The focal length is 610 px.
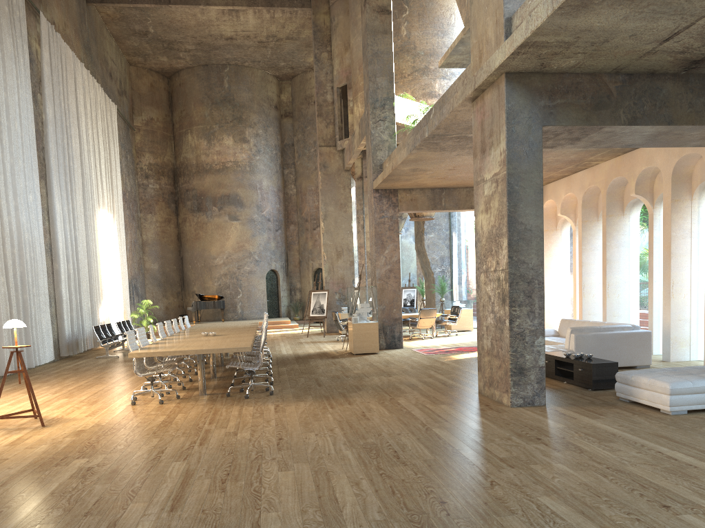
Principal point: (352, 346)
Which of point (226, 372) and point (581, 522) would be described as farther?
point (226, 372)

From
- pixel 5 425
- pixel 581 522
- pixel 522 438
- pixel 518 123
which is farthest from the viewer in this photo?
pixel 5 425

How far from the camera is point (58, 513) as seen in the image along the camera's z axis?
4206 millimetres

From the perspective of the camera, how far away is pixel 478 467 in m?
4.88

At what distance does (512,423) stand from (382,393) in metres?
2.50

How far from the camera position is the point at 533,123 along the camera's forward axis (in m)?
6.94

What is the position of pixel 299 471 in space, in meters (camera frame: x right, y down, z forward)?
(-0.43, 1.03, 4.94)

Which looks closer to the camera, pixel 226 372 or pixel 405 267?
pixel 226 372

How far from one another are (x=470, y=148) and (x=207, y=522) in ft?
28.1

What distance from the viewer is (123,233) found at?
74.1 feet

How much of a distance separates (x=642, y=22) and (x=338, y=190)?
52.6 feet

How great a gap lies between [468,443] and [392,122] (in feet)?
35.1

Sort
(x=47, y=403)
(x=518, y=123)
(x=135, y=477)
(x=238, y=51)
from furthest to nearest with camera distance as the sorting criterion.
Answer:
(x=238, y=51)
(x=47, y=403)
(x=518, y=123)
(x=135, y=477)

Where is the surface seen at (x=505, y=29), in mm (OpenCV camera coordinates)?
(1722, -3556, 6803)

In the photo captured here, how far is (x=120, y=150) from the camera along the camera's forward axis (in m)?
23.6

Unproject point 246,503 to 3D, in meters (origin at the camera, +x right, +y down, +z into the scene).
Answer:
(-0.75, 1.11, 4.25)

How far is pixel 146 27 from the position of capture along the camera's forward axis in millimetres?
22523

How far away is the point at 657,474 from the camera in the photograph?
4.51m

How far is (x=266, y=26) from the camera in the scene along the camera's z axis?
22879mm

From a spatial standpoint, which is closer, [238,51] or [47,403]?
[47,403]

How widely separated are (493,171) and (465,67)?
6.95 m

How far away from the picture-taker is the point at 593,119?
7.03 meters

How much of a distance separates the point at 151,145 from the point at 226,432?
23851 mm
